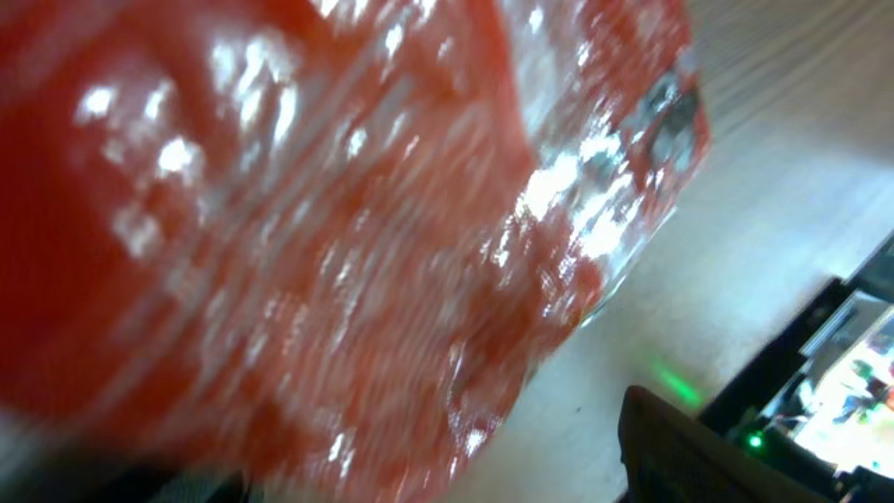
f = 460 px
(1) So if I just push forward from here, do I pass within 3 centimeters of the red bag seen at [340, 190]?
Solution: No
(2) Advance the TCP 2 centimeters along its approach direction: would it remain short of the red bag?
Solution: No
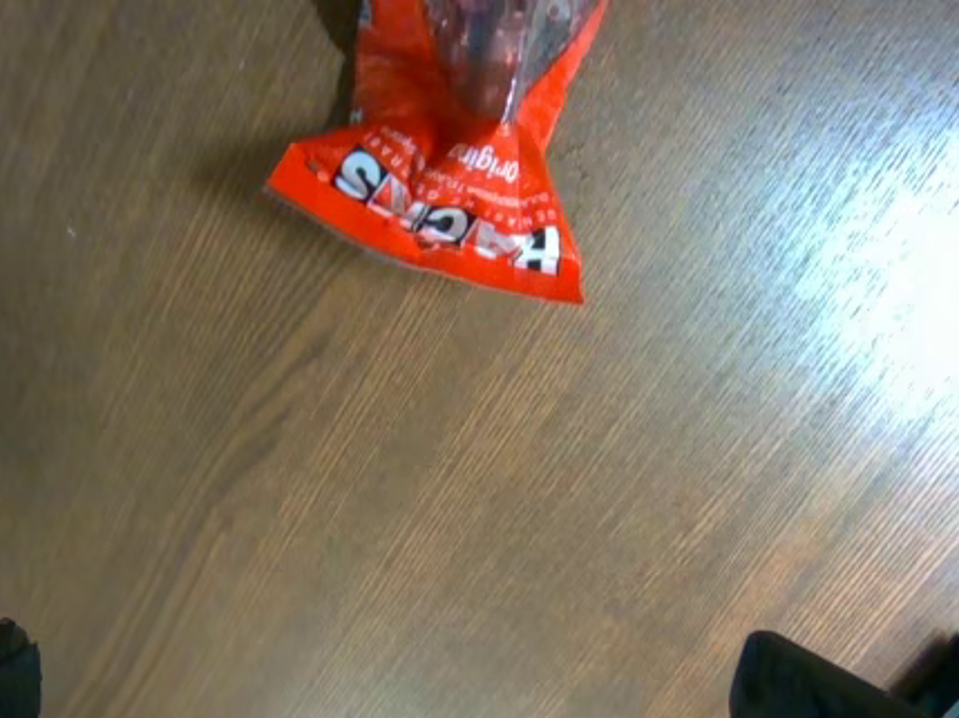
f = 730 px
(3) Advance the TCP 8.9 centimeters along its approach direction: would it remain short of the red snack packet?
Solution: Yes
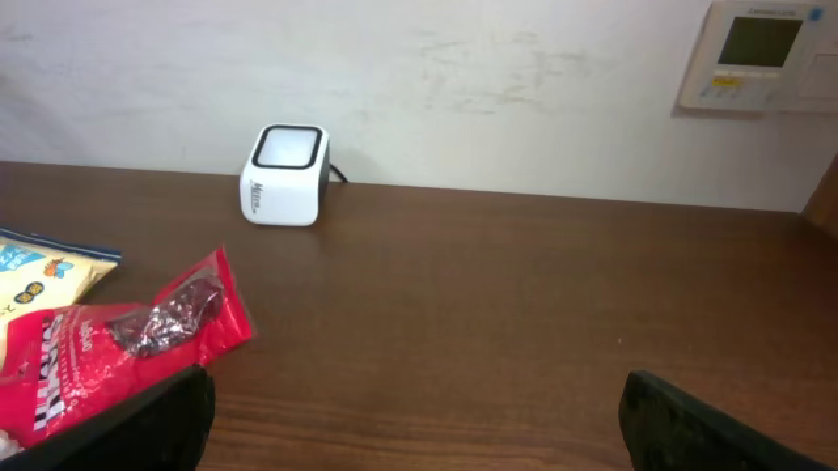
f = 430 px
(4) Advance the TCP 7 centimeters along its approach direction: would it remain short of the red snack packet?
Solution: Yes
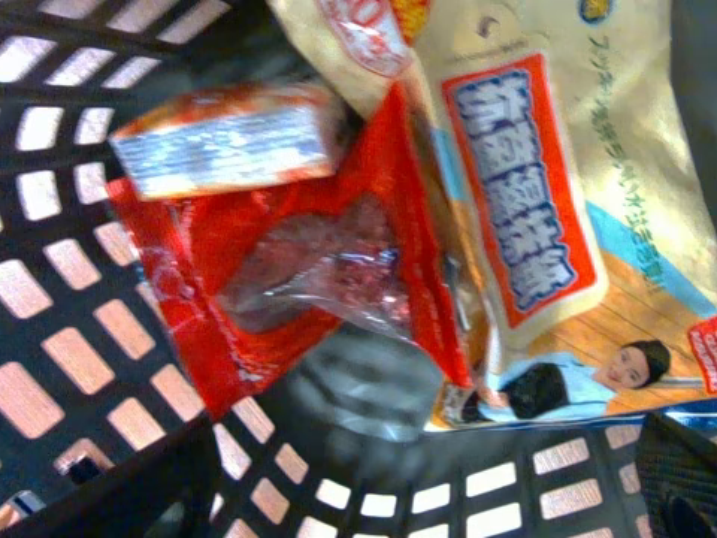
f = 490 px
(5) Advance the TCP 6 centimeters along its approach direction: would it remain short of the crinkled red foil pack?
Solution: Yes
